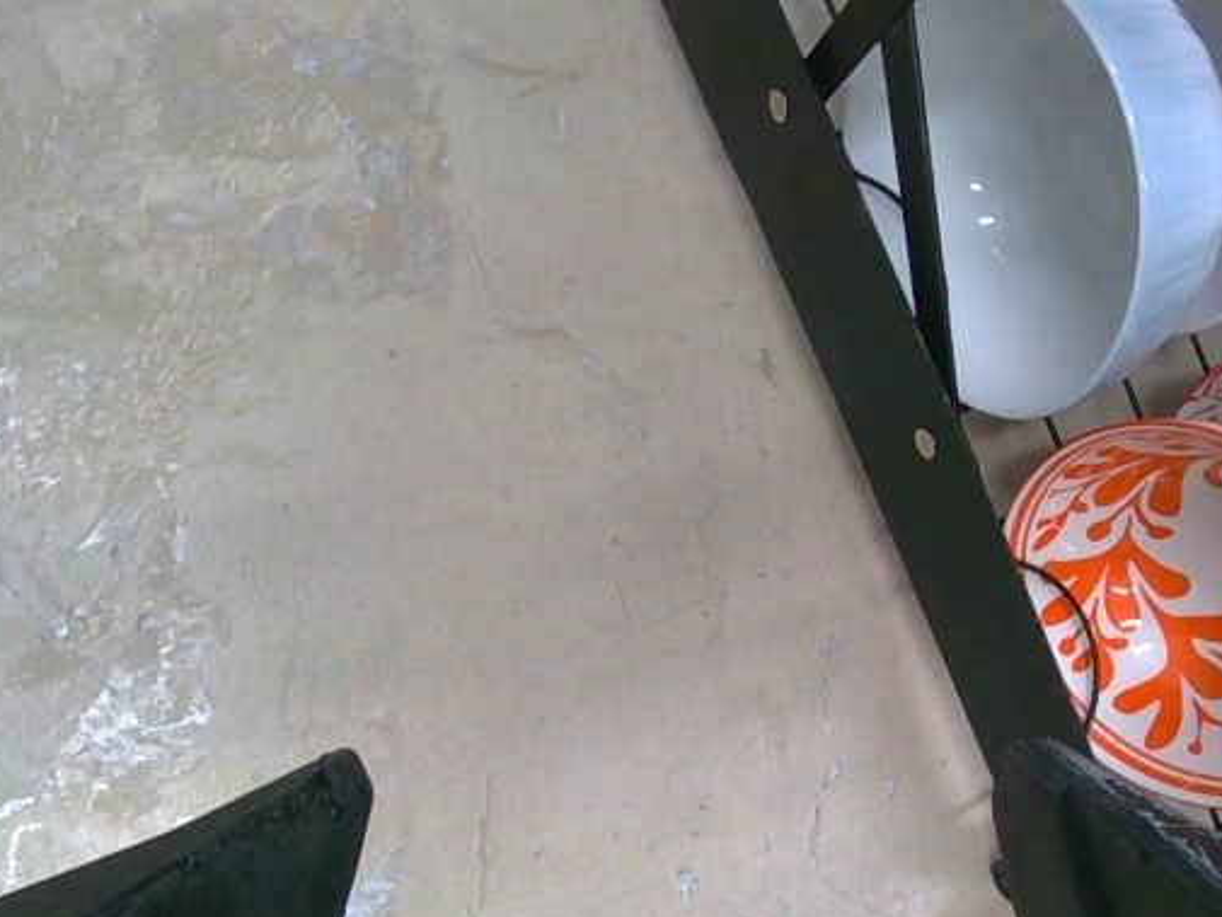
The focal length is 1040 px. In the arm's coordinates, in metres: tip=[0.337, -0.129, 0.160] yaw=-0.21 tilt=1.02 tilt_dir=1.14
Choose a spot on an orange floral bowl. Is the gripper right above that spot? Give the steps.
Orange floral bowl: at (1203, 538)
Spot straight below the gripper: (536, 757)
Offset right in the image ≈ 0.164 m
Offset up in the image ≈ 0.060 m
Image right, in the arm's axes = (cos(yaw), sin(yaw)) = (cos(-0.21), sin(-0.21)) = (0.978, -0.208)
Image up, in the arm's axes = (-sin(yaw), cos(yaw)) = (0.208, 0.978)
Move = offset right × image right + offset up × image up = 0.164 × (0.978, -0.208) + 0.060 × (0.208, 0.978) = (0.173, 0.025) m
New position = tip + move = (0.337, -0.129) + (0.173, 0.025) = (0.510, -0.104) m
Length of the move = √(0.173² + 0.025²) = 0.175 m
Lined up (within 0.02 m)? 0.175 ≥ 0.02, so no
